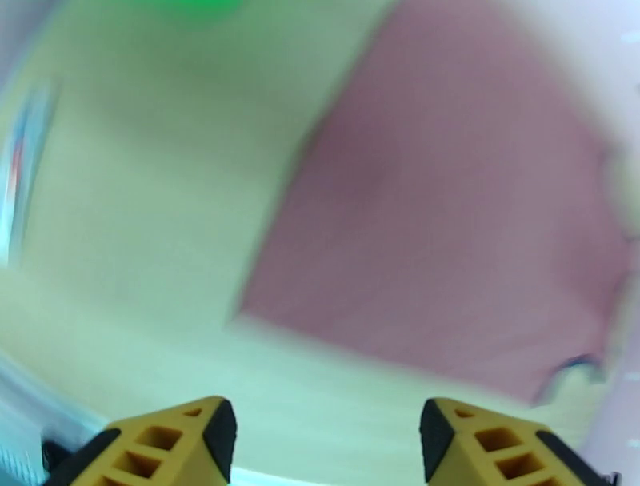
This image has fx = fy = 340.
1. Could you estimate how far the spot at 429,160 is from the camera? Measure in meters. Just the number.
0.276
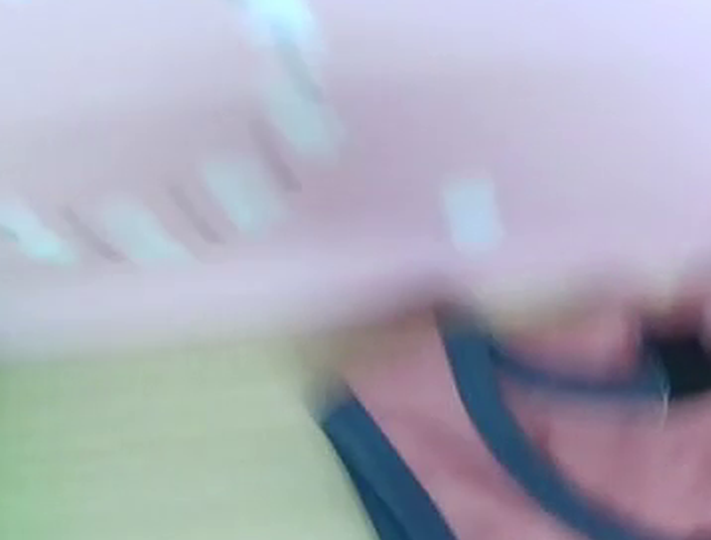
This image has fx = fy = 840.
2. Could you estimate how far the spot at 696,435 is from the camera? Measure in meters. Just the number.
0.336
